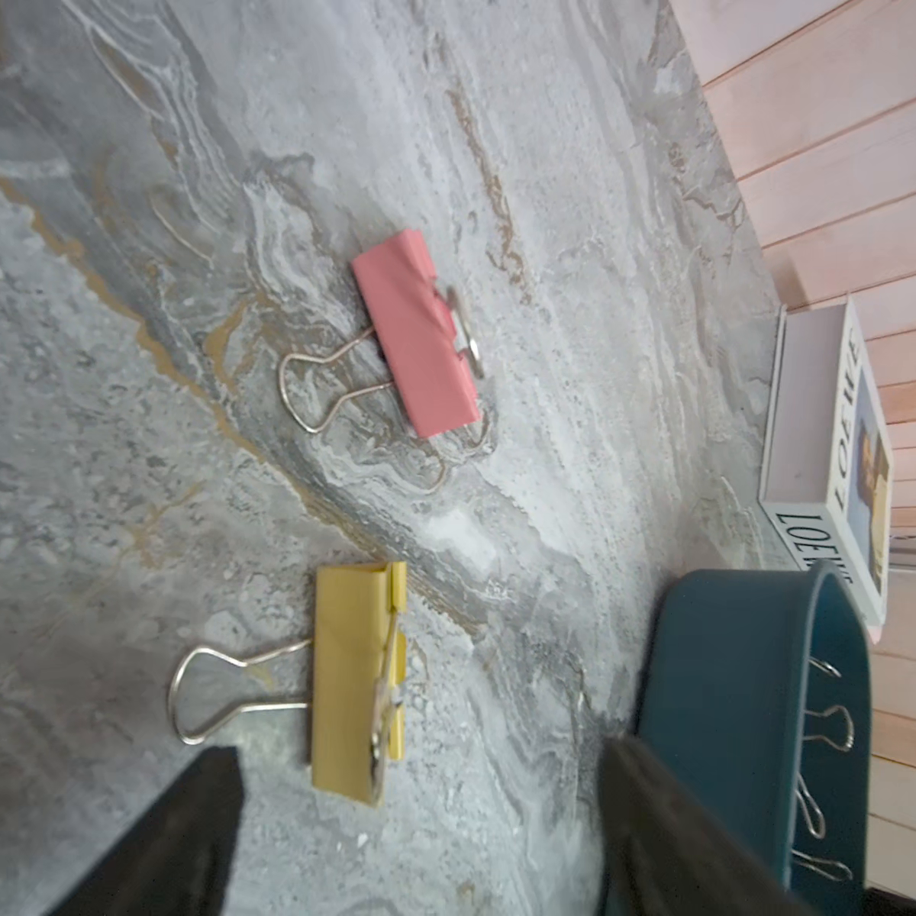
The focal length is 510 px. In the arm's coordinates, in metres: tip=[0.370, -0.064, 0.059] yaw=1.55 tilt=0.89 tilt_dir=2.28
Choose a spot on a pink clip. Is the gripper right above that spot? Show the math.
Pink clip: pixel (395, 275)
Where the gripper would land: (318, 705)
Gap right in the image: about 0.015 m
Gap up in the image: about 0.100 m
Image right, in the arm's axes = (cos(yaw), sin(yaw)) = (cos(1.55), sin(1.55)) = (0.021, 1.000)
Image up, in the arm's axes = (-sin(yaw), cos(yaw)) = (-1.000, 0.021)
Move = gap right * image right + gap up * image up = 0.015 * (0.021, 1.000) + 0.100 * (-1.000, 0.021) = (-0.100, 0.017) m
Target = tip + move = (0.370, -0.064) + (-0.100, 0.017) = (0.270, -0.047) m
Distance to move = sqrt((-0.100)^2 + 0.017^2) = 0.101 m
Lined up (within 0.02 m)? 0.101 >= 0.02, so no
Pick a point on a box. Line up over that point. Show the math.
Box: pixel (827, 446)
Where the gripper would land: (318, 705)
Gap right in the image: about 0.379 m
Gap up in the image: about 0.084 m
Image right, in the arm's axes = (cos(yaw), sin(yaw)) = (cos(1.55), sin(1.55)) = (0.021, 1.000)
Image up, in the arm's axes = (-sin(yaw), cos(yaw)) = (-1.000, 0.021)
Move = gap right * image right + gap up * image up = 0.379 * (0.021, 1.000) + 0.084 * (-1.000, 0.021) = (-0.076, 0.381) m
Target = tip + move = (0.370, -0.064) + (-0.076, 0.381) = (0.294, 0.317) m
Distance to move = sqrt((-0.076)^2 + 0.381^2) = 0.389 m
Lined up already (within 0.02 m)? 0.389 >= 0.02, so no
